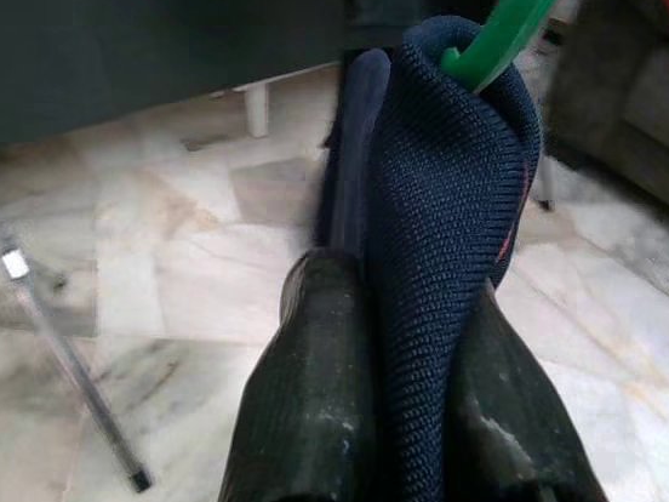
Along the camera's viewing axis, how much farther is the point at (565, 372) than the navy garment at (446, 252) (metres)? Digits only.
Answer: 0.837
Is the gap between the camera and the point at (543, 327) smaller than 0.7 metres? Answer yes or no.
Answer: No
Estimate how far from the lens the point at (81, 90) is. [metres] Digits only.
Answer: 0.865
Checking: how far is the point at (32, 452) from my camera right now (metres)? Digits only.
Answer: 0.746
